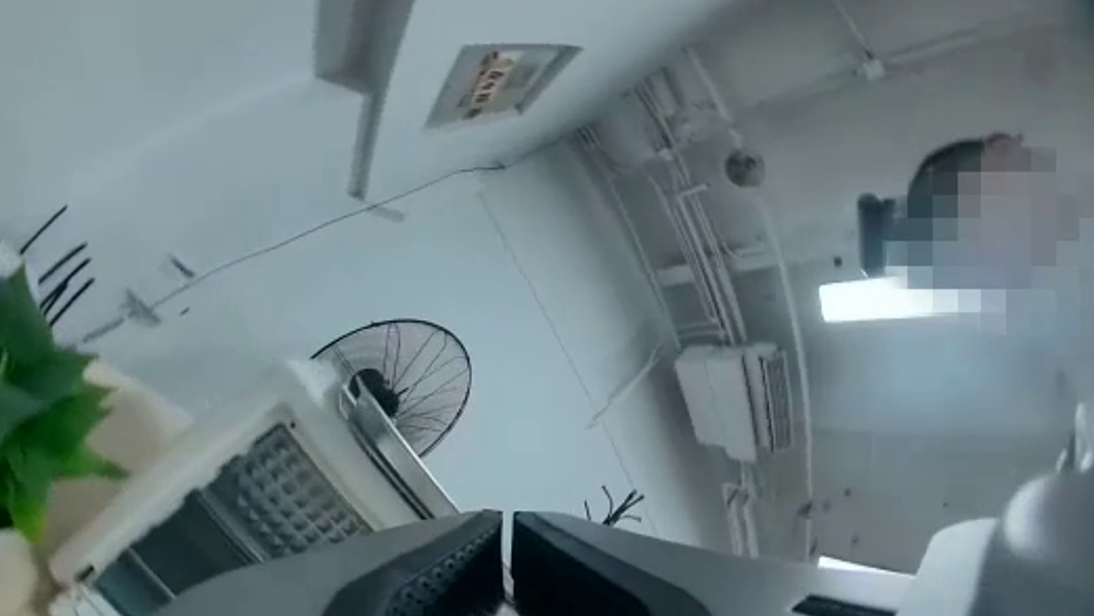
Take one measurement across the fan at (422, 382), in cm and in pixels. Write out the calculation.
True size: about 49.6 cm
Endpoints: (363, 327), (458, 415)
Size in the image = sqrt((458 - 363)^2 + (415 - 327)^2) = 129 px
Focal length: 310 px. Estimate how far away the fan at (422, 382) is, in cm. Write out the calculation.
Depth = focal length * true size / size in the image = 310 * 49.6 / 129 = 119.2 cm
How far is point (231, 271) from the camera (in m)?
1.101
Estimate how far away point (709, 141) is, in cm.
146.4
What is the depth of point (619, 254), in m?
2.225
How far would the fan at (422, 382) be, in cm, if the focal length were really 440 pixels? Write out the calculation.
Depth = focal length * true size / size in the image = 440 * 49.6 / 129 = 169.2 cm
